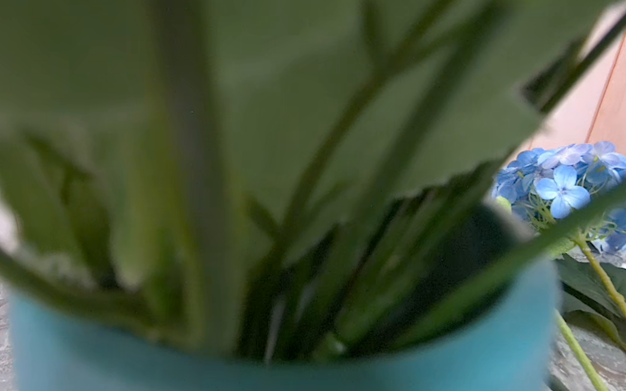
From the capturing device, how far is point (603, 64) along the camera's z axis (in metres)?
0.613

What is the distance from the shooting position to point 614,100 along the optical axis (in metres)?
0.610

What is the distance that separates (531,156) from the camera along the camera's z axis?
50.8 cm

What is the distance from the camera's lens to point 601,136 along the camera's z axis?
63.0 cm

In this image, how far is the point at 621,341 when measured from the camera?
14.84 inches

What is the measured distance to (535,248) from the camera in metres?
0.066

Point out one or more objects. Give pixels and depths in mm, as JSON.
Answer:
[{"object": "bright blue hydrangea", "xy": [568, 185], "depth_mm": 448}]

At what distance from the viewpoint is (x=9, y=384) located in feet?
0.878
